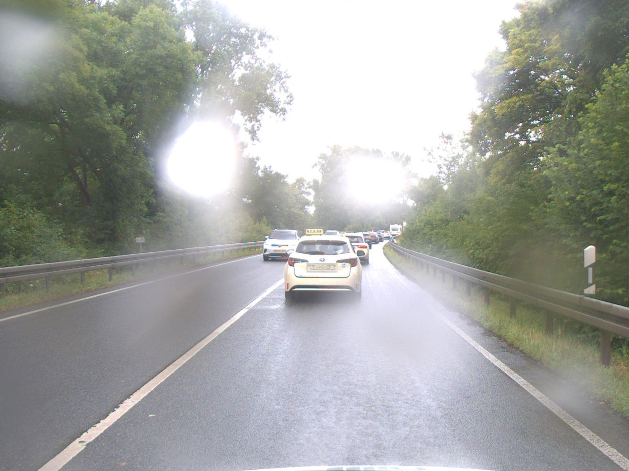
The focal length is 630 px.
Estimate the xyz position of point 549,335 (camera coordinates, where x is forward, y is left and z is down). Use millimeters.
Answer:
(8928, -3358, 1360)

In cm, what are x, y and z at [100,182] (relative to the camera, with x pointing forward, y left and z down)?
(2745, 908, -216)

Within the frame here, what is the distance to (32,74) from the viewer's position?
19.1m

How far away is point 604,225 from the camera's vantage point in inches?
359

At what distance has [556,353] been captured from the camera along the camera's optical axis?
7344 mm

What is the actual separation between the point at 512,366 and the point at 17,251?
1469 centimetres

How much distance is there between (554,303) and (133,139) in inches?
870

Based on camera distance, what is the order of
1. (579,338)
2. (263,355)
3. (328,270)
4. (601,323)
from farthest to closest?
(328,270) > (579,338) > (263,355) > (601,323)

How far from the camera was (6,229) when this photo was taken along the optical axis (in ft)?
56.4

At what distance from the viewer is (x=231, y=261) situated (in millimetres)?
31114

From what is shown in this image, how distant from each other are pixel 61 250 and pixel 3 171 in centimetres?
506

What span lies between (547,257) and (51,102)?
18.8m

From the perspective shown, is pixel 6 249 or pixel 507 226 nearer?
pixel 507 226

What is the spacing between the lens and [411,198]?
230ft

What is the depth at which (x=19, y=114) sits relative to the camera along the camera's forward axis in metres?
22.0

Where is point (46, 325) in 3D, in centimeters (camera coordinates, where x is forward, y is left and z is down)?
(1029, 425, 136)

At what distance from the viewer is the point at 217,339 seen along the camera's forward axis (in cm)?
912

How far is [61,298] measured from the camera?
46.8ft

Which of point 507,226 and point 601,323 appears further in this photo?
point 507,226

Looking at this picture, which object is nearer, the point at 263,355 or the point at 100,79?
the point at 263,355

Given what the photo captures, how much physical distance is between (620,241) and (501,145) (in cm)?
1335

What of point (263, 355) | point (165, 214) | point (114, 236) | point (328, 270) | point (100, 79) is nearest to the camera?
point (263, 355)

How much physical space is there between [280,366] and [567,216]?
17.8ft
